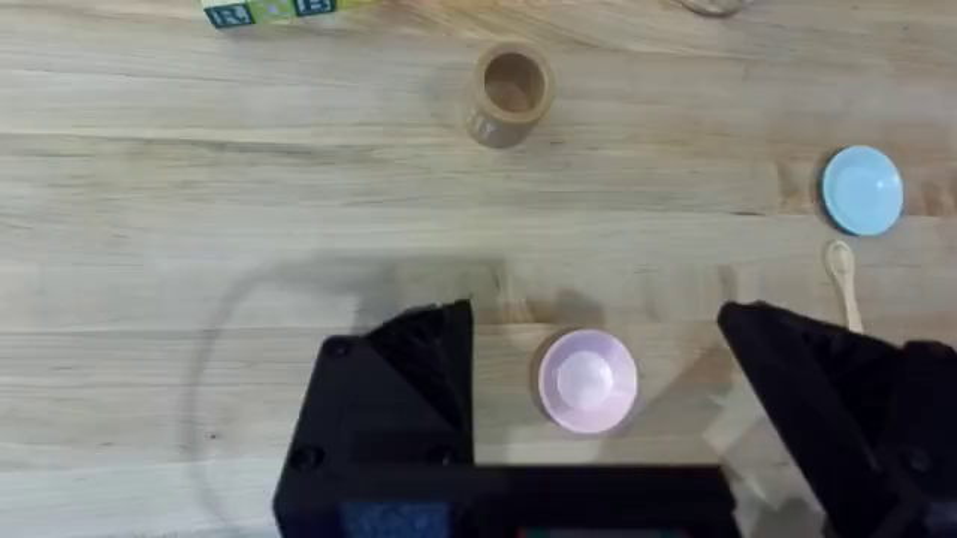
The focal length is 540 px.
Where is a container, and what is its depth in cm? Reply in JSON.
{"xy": [512, 93], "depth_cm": 41.9}
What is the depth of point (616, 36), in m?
0.459
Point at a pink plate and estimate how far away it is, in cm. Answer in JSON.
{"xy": [586, 380], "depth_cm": 42.7}
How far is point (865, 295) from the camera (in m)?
0.478
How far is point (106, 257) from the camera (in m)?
0.382
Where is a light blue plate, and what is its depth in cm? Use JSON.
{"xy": [863, 190], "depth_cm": 48.1}
